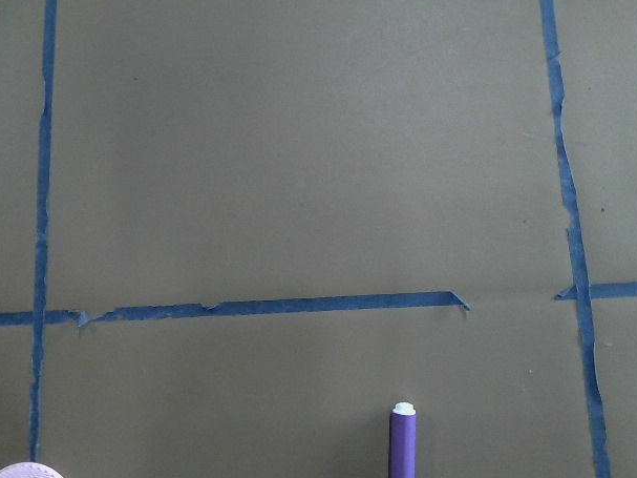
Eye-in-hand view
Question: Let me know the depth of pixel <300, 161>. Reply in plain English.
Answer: About 0.37 m from the camera.

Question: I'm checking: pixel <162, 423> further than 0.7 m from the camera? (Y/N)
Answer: N

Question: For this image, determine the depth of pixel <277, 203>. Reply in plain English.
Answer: The depth is 0.37 m.

